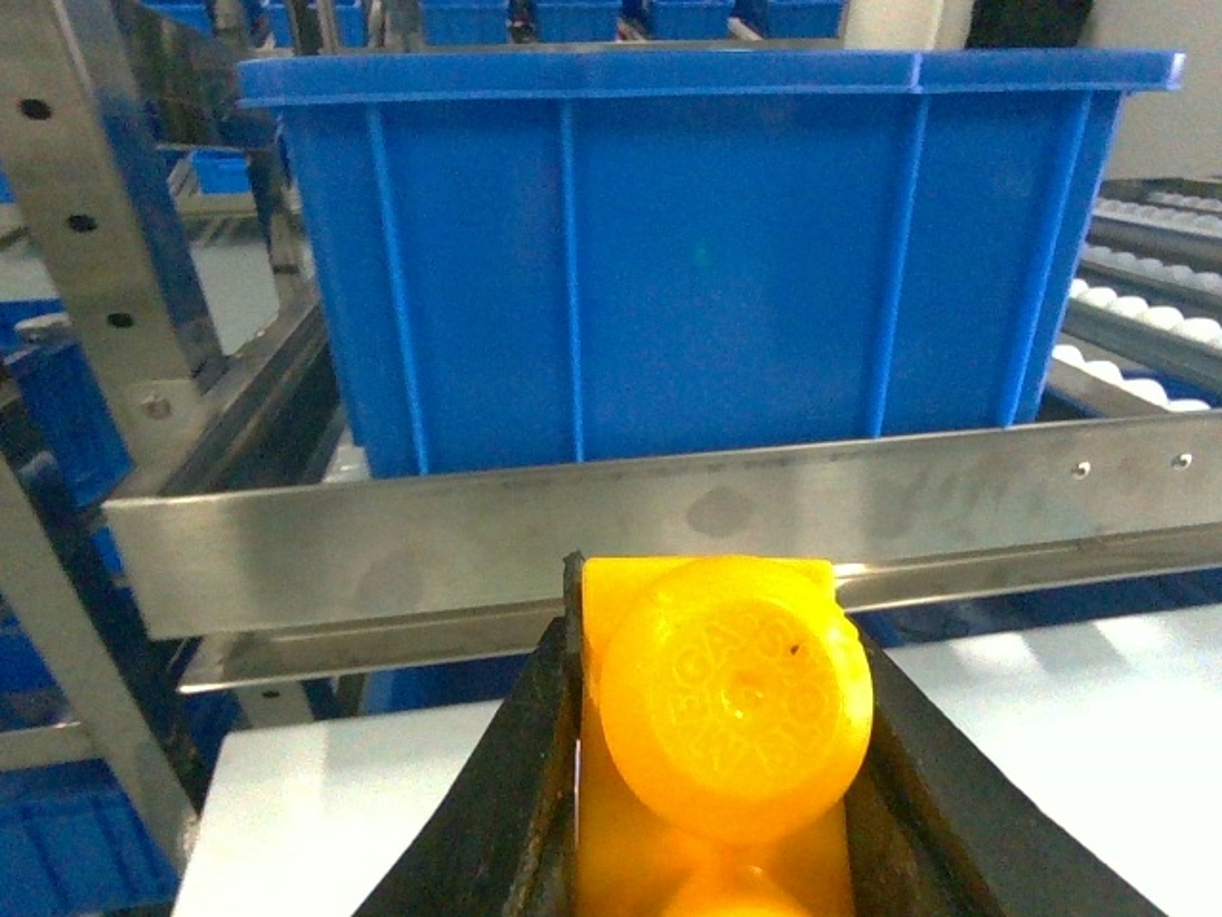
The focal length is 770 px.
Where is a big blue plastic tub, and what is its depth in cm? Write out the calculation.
Location: (613, 253)
Endpoints: (320, 267), (1079, 243)
Span in the image = √((1079 - 320)² + (267 - 243)²) = 759 px
True span ≈ 31.7 cm
Depth = focal length · true span / span in the image = 770 · 31.7 / 759 = 32.2 cm
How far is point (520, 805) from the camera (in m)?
0.07
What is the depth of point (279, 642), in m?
0.37
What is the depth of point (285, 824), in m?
0.39
